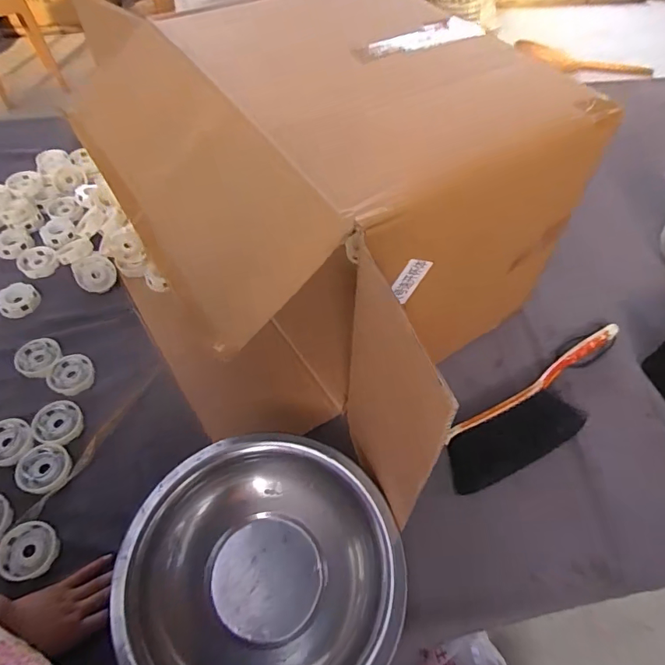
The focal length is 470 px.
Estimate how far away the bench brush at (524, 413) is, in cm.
64.1
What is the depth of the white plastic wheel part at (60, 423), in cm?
63.7
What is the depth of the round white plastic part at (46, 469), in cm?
60.2
